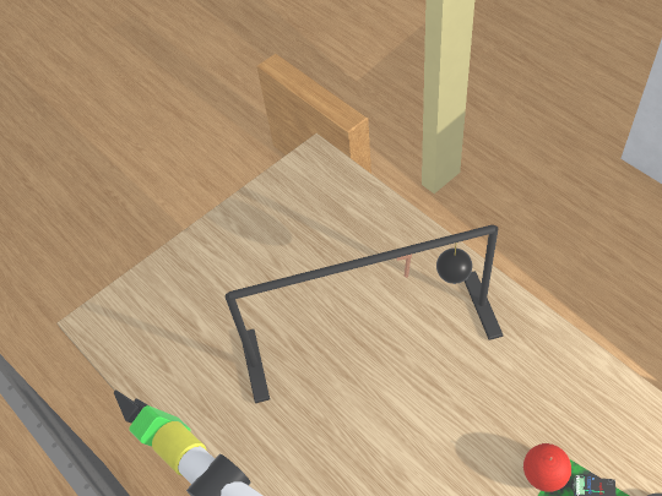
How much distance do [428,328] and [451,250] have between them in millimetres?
222

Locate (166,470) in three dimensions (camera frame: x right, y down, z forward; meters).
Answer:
(-0.448, 0.607, 2.114)

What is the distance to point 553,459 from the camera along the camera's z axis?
1.317m

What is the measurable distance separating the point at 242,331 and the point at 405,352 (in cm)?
33.9

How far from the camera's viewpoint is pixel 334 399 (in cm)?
149.8

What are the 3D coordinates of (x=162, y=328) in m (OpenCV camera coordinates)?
(-0.350, 0.168, 1.621)

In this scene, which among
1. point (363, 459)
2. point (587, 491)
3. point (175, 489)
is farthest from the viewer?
point (175, 489)

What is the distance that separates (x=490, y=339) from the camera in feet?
5.055

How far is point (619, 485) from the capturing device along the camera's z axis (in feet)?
4.451

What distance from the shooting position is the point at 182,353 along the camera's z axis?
158.4 centimetres

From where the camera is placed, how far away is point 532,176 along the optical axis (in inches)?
102.12

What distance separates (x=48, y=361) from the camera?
7.675ft

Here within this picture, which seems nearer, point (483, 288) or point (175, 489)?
point (483, 288)

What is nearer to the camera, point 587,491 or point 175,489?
point 587,491

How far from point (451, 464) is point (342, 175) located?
728 mm

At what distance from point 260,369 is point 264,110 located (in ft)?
5.034

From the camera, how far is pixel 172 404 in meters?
1.521

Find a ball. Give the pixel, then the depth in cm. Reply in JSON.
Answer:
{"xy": [454, 266], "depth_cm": 140.0}
